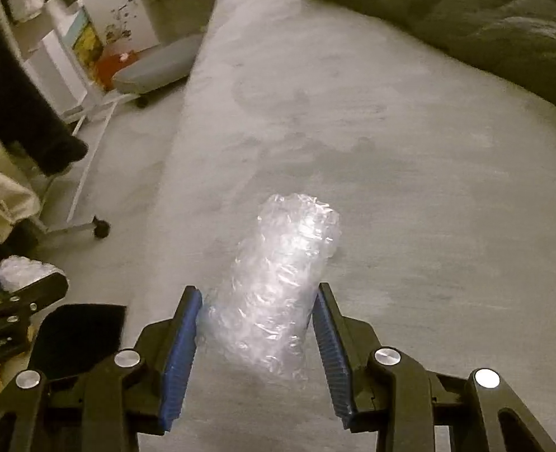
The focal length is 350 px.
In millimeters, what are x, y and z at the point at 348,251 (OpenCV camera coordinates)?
(42, 15, 200)

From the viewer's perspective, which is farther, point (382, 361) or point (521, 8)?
point (521, 8)

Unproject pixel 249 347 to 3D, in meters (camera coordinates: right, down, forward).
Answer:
(-0.008, 0.035, 0.095)

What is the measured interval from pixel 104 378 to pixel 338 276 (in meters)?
0.145

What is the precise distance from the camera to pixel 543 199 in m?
0.186

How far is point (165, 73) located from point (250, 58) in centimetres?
101.4

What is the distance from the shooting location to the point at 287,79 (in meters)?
0.335

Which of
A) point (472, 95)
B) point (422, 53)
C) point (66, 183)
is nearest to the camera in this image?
point (472, 95)

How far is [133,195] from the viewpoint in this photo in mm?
942

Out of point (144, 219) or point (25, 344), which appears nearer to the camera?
point (25, 344)

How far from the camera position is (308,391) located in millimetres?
155

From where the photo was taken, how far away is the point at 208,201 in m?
0.253

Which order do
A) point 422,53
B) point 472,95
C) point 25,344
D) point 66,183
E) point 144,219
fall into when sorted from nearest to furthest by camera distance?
point 25,344 < point 472,95 < point 422,53 < point 144,219 < point 66,183

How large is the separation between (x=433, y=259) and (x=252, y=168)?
14.9 centimetres

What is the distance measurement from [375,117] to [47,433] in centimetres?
28.7

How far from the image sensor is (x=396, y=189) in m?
0.219

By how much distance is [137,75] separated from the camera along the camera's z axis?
1.198 m

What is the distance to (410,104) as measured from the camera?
0.271 meters

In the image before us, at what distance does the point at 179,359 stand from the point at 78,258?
3.022ft

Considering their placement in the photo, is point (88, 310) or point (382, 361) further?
point (88, 310)

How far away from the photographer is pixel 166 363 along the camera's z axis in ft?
0.247

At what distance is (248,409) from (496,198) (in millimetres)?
198

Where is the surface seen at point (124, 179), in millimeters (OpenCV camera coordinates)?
(-480, -142, 994)
